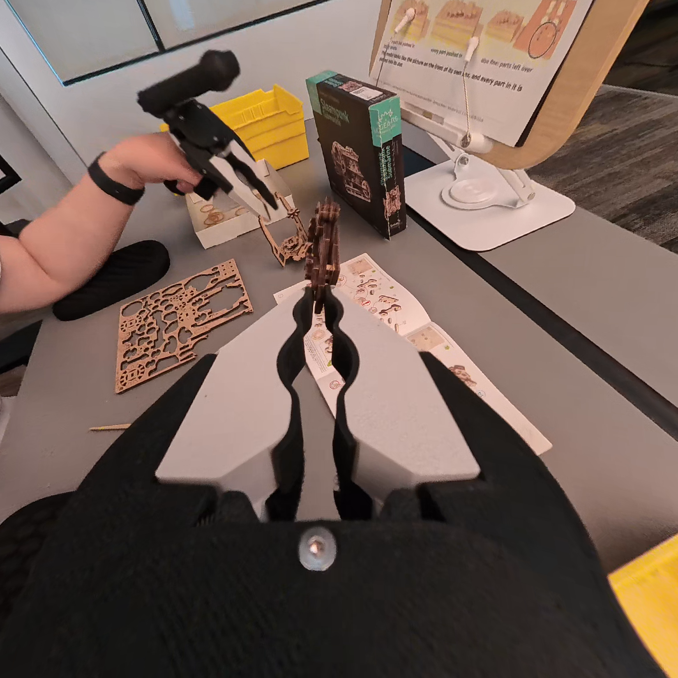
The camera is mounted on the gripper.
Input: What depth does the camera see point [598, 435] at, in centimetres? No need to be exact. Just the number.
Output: 27
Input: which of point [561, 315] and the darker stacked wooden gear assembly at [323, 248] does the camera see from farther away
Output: point [561, 315]
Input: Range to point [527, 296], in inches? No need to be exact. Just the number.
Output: 14
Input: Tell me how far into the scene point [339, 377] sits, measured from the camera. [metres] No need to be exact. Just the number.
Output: 0.34
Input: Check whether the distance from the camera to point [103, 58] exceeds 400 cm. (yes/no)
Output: no
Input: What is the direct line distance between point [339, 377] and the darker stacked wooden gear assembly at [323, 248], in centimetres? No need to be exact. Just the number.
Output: 21
